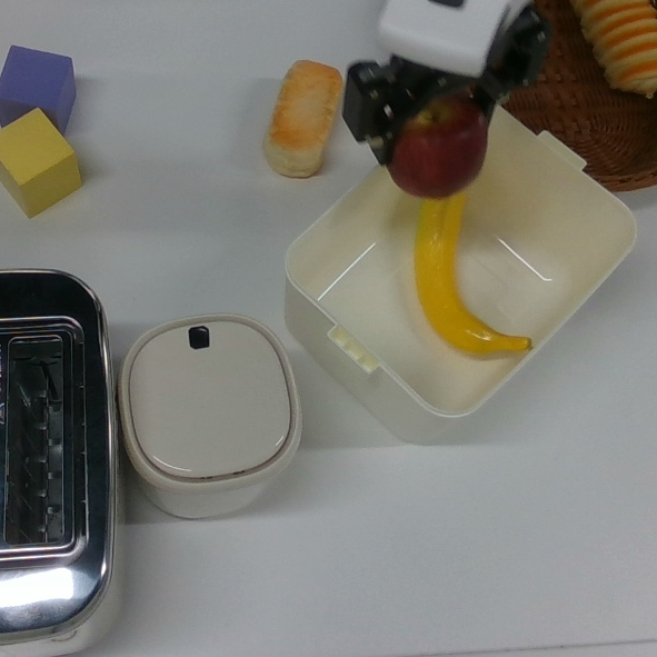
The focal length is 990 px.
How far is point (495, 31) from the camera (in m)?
0.560
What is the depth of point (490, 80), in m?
0.695
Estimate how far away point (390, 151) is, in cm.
74.0
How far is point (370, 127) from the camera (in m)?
0.700
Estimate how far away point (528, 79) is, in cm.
71.9
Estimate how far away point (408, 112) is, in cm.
69.2
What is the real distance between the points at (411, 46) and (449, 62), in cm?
2.3
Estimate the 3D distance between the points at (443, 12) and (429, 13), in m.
0.007
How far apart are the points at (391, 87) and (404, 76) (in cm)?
3.7
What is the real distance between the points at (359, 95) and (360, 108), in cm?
1.0
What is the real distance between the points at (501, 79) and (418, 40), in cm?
19.0
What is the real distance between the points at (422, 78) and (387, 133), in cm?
5.4
